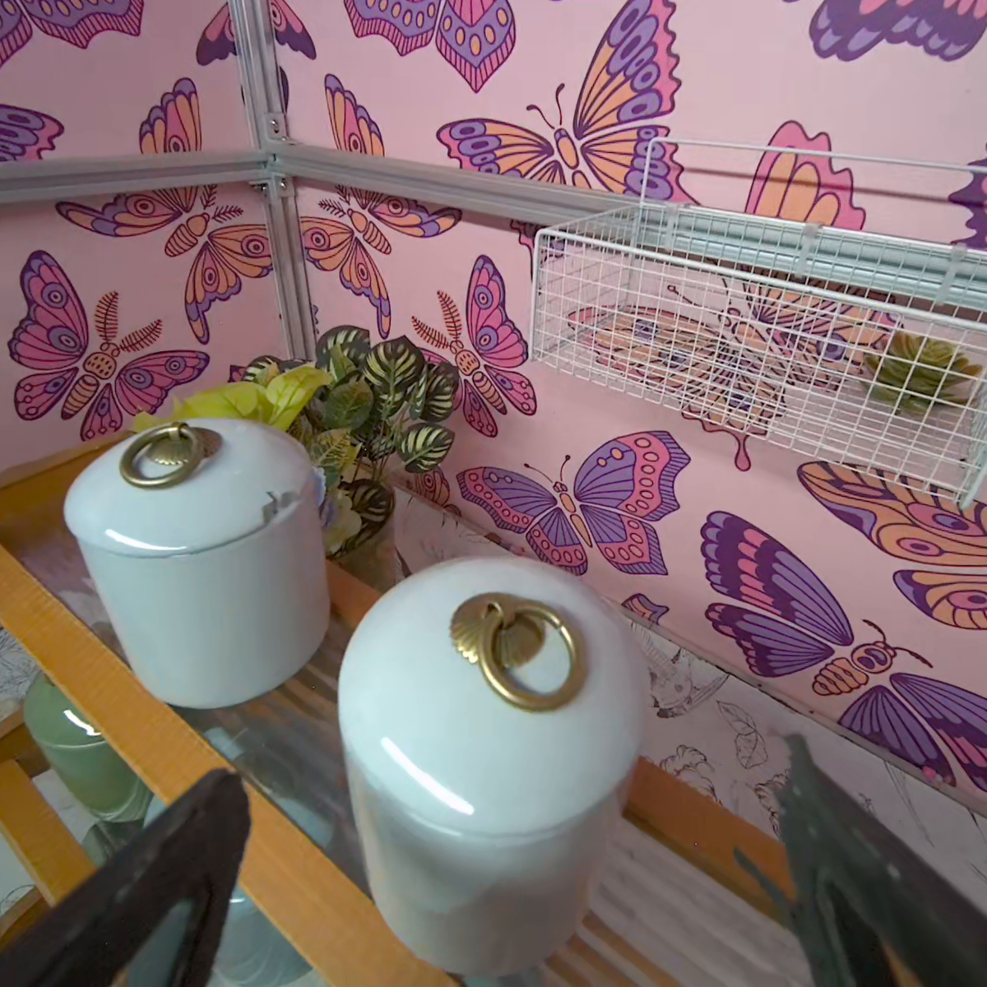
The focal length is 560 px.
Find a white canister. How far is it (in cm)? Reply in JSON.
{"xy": [484, 769], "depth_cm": 11.0}
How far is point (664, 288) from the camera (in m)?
0.511
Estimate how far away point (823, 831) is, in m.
0.083
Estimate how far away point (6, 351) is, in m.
0.581
